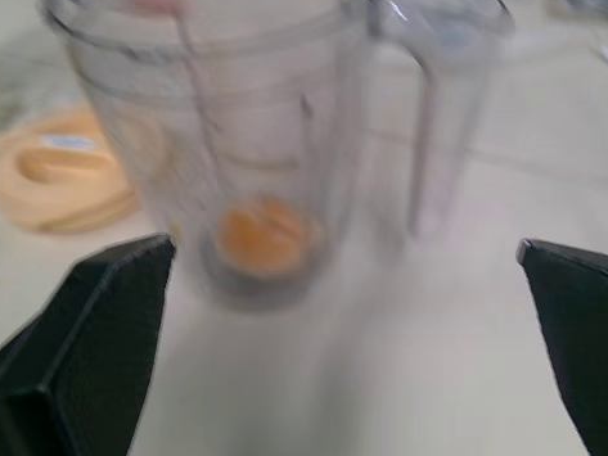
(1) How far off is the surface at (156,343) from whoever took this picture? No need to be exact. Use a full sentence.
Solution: In camera coordinates, the surface at (156,343) has a depth of 9 cm.
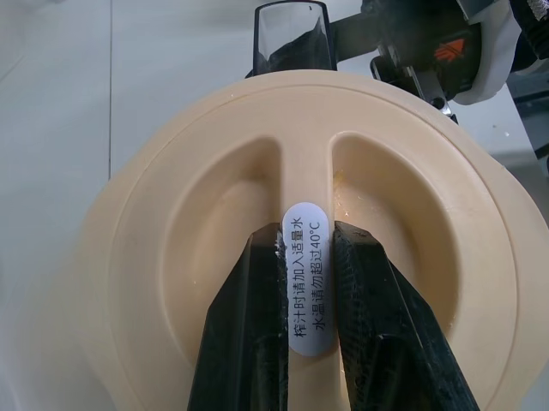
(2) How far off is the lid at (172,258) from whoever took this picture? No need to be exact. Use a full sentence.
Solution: In camera coordinates, the lid at (172,258) has a depth of 10 cm.
